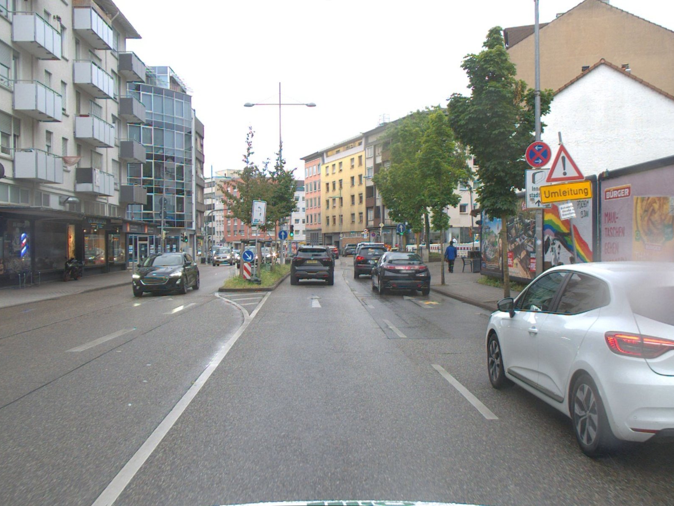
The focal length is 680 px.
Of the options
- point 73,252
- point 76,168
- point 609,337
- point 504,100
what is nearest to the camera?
point 609,337

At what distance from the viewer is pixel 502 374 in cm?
767

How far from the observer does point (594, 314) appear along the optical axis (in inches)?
216

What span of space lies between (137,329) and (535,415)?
27.6 ft

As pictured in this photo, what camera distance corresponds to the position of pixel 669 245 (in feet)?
44.5

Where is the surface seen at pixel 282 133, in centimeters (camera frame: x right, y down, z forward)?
(-360, -740, 4430)

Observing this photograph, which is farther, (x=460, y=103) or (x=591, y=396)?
(x=460, y=103)

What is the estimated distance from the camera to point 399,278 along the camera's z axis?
2279 centimetres

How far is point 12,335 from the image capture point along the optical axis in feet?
40.9

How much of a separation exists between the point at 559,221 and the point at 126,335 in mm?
12571

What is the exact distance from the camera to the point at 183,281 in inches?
941

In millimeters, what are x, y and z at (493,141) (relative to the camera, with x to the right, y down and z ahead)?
(4189, -2852, 18269)

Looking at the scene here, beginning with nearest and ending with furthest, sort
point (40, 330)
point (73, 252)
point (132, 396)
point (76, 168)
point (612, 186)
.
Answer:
1. point (132, 396)
2. point (40, 330)
3. point (612, 186)
4. point (76, 168)
5. point (73, 252)

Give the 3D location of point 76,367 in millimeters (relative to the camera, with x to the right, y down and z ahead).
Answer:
(-3285, 1365, 8507)

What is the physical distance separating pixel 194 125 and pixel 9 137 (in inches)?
1890

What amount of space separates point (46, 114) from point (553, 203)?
23.8 meters

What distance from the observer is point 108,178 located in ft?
129

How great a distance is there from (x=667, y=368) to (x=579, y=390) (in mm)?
1139

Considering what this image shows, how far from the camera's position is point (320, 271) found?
91.3 ft

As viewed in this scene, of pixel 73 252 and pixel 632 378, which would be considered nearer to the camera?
pixel 632 378

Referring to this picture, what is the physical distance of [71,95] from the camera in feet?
119

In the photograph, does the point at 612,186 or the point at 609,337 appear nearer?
the point at 609,337

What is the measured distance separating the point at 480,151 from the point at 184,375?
41.1 feet
